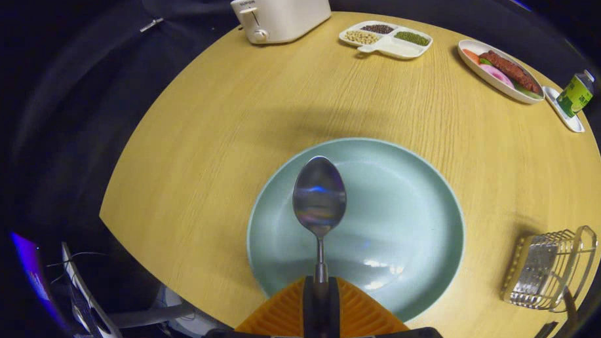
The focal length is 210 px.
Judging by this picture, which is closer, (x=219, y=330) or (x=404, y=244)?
(x=219, y=330)

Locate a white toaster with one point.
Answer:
(281, 10)

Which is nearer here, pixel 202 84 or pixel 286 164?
pixel 286 164

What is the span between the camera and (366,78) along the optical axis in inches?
11.45

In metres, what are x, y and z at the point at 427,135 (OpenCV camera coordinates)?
(0.152, -0.053, 0.227)

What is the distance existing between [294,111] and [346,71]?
0.398 feet

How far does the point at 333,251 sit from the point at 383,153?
0.128 meters

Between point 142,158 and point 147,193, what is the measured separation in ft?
0.314

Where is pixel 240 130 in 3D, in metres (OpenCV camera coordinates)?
(-0.086, -0.064, 0.296)

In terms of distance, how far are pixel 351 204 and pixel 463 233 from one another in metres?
0.118

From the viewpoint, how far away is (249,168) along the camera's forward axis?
0.262 metres

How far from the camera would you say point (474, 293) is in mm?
132

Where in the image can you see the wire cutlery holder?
[548, 267]

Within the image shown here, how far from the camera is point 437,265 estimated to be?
154 millimetres

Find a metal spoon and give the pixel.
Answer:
[319,198]

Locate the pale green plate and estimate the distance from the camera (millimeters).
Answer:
(417, 215), 186 millimeters

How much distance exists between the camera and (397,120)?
0.246 metres

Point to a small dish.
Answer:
(575,124)

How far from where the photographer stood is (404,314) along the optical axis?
13.4 centimetres

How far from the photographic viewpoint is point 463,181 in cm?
19.1

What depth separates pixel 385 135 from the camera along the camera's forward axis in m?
0.240

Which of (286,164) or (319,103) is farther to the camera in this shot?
(319,103)
